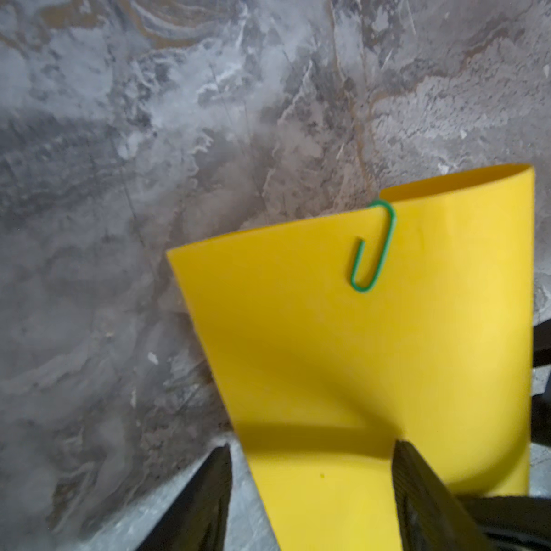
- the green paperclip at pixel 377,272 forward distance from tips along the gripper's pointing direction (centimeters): 1
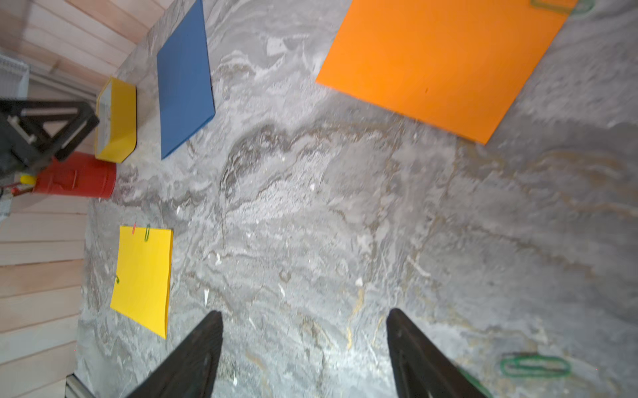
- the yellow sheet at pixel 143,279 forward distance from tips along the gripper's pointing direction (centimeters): 22
